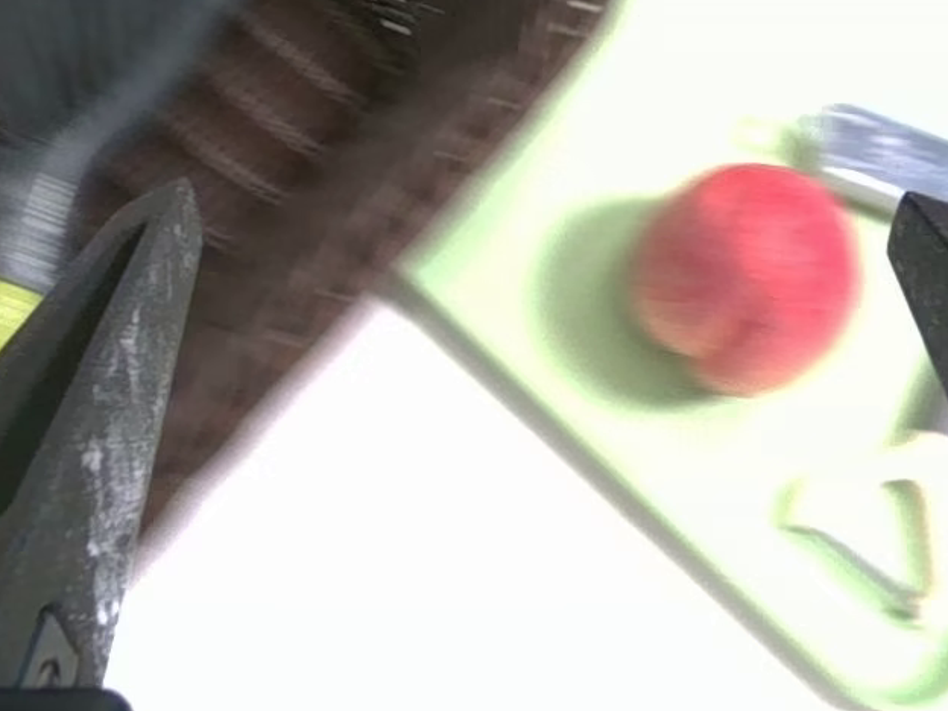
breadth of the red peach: 2.6 inches
